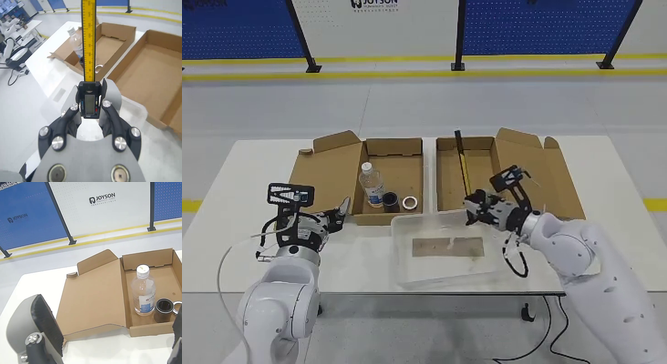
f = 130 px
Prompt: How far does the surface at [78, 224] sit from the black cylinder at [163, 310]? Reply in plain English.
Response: About 2.49 m apart.

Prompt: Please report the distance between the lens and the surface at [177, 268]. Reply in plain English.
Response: The surface at [177, 268] sits about 0.47 m away.

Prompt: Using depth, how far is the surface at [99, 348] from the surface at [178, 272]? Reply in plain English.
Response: approx 0.39 m

